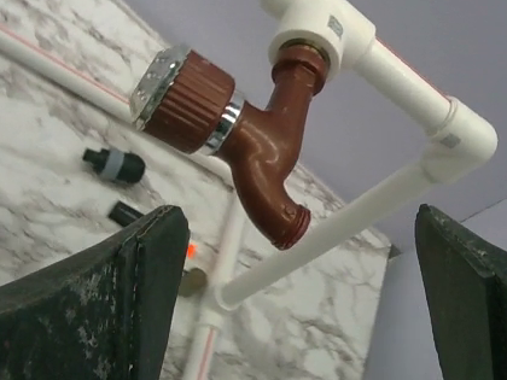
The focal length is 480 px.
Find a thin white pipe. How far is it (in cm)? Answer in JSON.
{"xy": [210, 322], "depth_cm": 52.7}
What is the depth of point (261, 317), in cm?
59.5
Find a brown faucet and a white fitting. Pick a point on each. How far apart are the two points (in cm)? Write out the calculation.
Brown faucet: pixel (188, 105), depth ≈ 17.0 cm
White fitting: pixel (312, 21), depth ≈ 23.3 cm
Offset across the image ≈ 6.5 cm
Depth offset = 23.3 − 17.0 = 6.3 cm
Distance = √(offset across the image² + depth offset²) = √(6.5² + 6.3²) = 9.1 cm
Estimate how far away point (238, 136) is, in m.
0.183
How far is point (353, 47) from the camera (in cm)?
25.4
